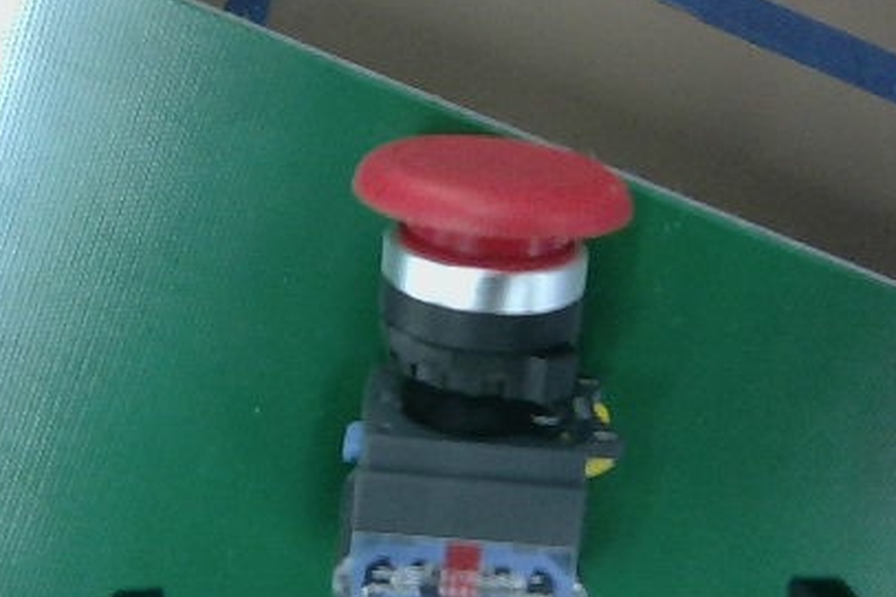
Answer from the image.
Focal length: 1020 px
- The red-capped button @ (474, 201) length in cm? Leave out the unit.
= 4.2
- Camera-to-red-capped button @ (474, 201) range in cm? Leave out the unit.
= 14.4
